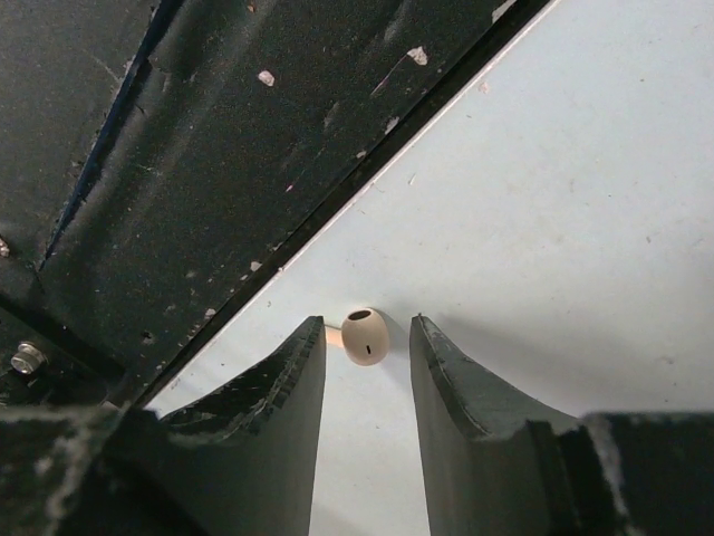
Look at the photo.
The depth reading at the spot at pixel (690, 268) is 122 mm.
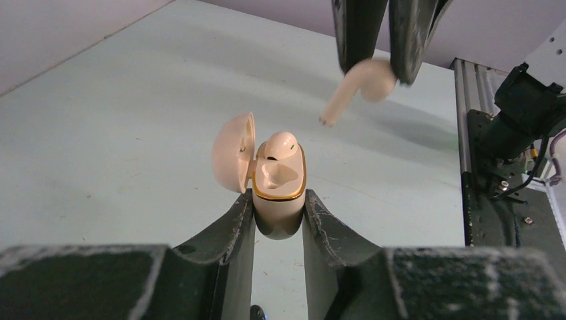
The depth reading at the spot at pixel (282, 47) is 633 mm.
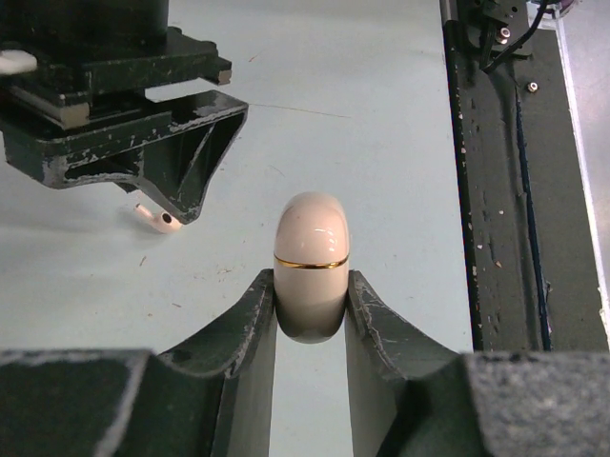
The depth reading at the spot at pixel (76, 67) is 121 mm.
